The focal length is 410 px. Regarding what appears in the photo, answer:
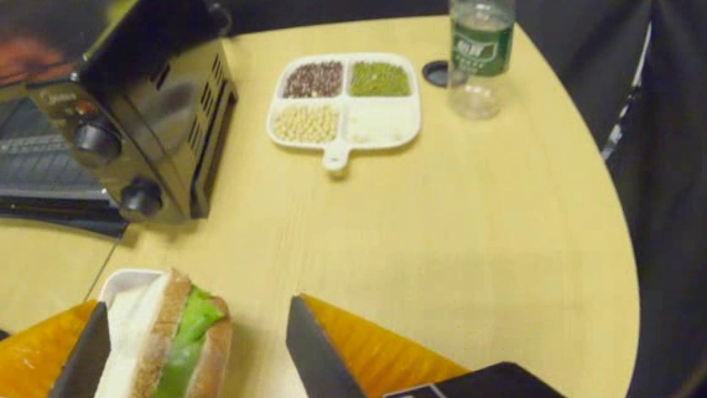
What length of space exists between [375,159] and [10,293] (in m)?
0.407

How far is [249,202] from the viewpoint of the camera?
0.356 meters

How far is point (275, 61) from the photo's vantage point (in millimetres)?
502

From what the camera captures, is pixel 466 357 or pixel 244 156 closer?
pixel 466 357

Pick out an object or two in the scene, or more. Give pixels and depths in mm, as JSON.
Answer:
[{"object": "sandwich", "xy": [169, 358], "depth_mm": 167}]

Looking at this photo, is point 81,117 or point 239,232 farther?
point 239,232

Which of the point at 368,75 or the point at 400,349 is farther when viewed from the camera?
the point at 368,75

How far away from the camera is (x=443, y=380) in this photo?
9.9 cm

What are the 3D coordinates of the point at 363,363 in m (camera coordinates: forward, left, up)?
(0.107, -0.007, -0.053)

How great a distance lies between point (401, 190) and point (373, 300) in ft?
0.376

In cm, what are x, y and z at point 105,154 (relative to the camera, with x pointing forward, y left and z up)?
(22.5, 16.3, 3.2)

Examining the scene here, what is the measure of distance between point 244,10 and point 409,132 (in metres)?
0.367

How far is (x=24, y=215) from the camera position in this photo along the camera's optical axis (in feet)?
1.060

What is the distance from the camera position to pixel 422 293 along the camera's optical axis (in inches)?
11.66

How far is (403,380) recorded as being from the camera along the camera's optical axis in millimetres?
98

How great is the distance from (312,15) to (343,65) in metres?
0.157

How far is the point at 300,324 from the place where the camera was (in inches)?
5.43

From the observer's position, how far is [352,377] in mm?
99
